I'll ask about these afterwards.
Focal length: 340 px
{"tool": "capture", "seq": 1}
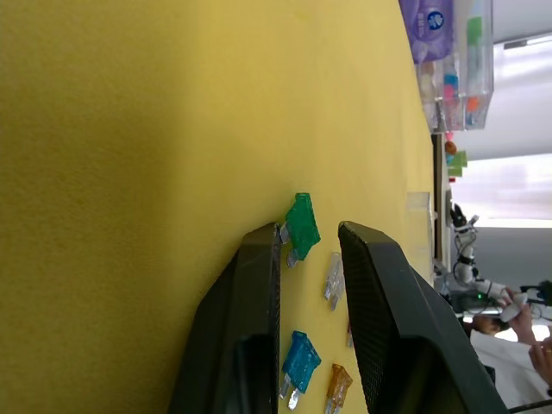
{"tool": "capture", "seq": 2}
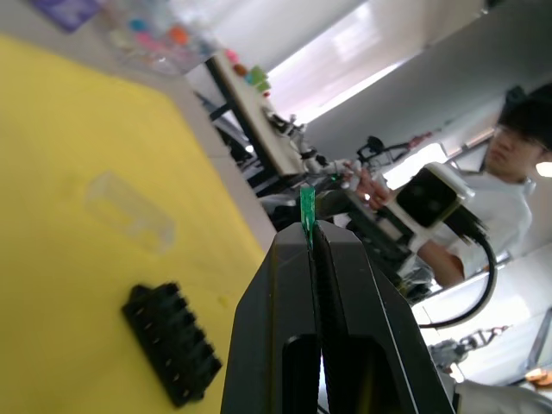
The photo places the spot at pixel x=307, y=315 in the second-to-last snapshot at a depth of 11.7 centimeters.
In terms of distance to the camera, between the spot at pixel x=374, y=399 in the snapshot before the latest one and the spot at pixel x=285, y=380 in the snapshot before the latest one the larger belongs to the spot at pixel x=285, y=380 in the snapshot before the latest one.
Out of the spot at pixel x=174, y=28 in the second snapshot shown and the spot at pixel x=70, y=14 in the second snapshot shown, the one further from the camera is the spot at pixel x=174, y=28 in the second snapshot shown.
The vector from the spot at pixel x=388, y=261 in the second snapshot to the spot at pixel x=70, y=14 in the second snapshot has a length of 48.6 centimeters.
